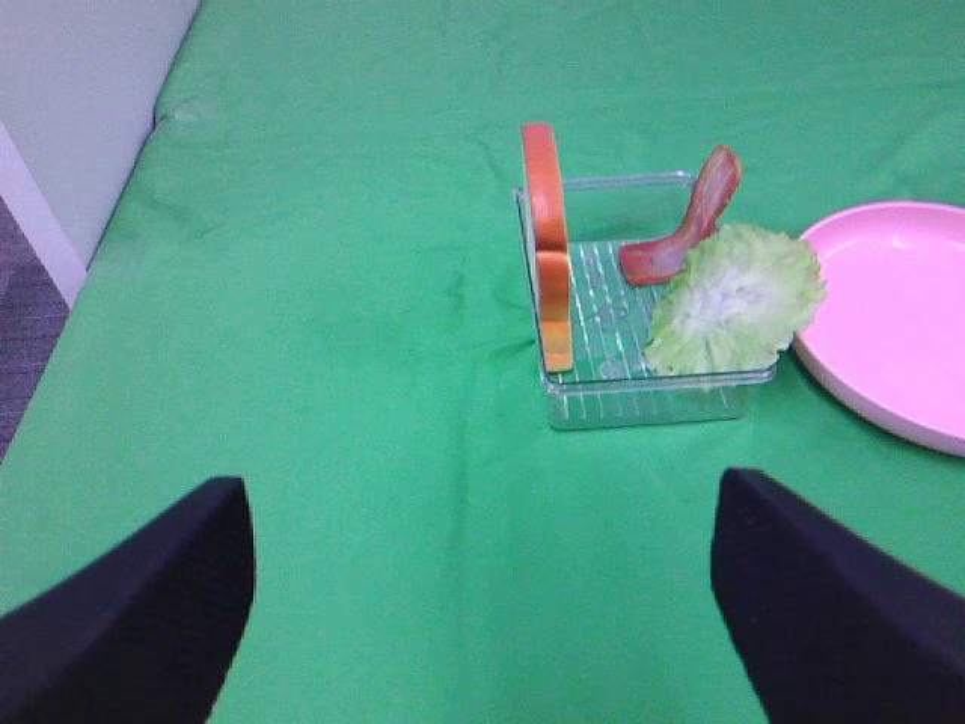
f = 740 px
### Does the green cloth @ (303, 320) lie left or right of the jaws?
left

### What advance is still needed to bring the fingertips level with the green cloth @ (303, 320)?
about 0.395 metres

